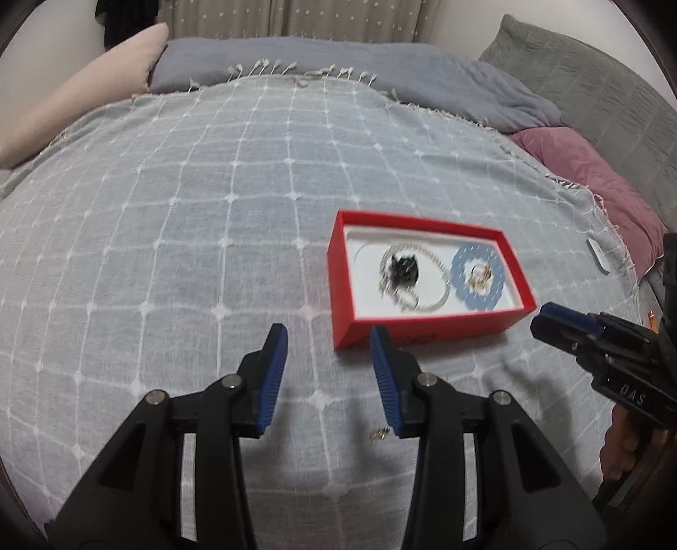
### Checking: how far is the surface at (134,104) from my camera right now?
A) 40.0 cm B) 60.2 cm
A)

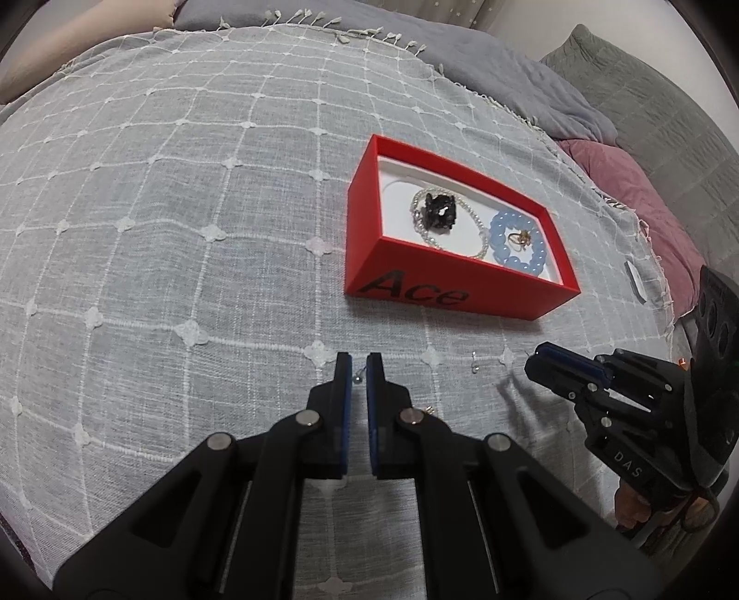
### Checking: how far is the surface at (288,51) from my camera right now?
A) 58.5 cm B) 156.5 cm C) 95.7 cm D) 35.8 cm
D)

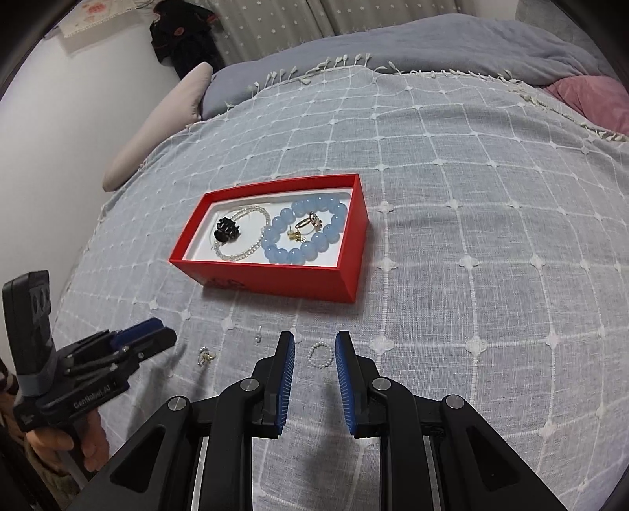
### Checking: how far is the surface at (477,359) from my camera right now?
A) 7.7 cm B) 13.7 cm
B)

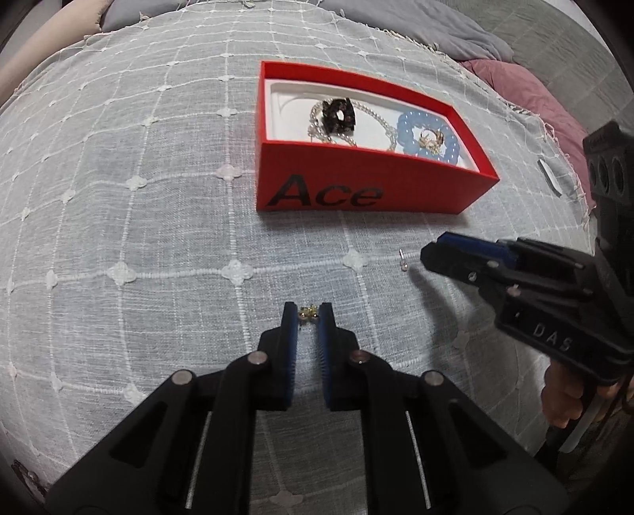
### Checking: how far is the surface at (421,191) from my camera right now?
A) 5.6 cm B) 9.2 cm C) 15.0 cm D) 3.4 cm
C)

